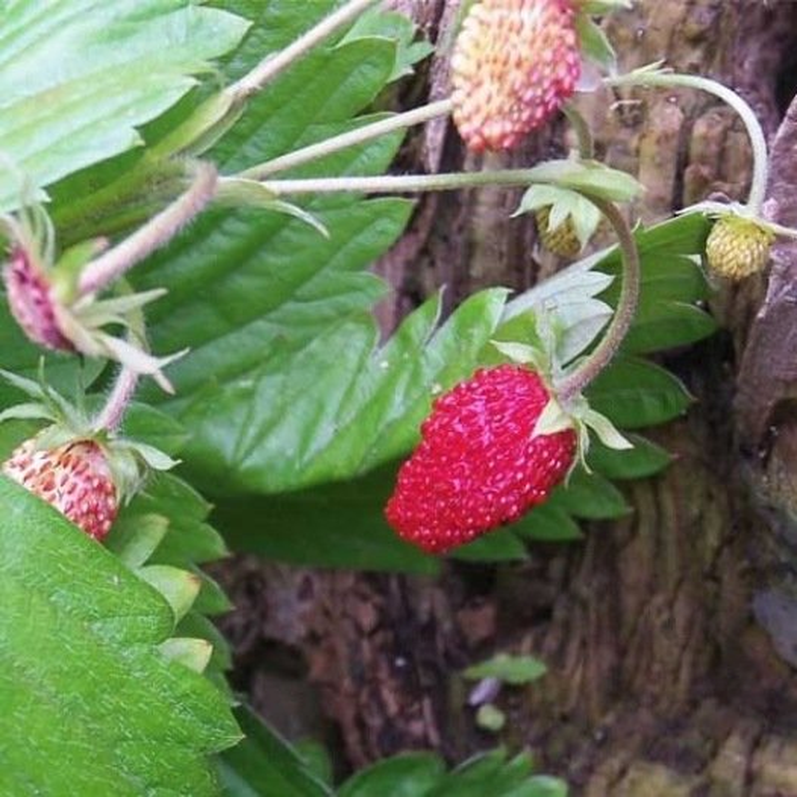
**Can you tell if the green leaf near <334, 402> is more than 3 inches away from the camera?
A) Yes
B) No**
A

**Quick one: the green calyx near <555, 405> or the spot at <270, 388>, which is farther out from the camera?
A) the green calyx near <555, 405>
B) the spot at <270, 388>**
B

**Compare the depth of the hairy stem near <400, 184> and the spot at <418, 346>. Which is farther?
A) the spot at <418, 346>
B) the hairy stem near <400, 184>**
A

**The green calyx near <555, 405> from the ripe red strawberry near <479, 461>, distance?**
0.3 inches.

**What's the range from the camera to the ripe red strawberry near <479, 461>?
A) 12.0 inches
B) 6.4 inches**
B

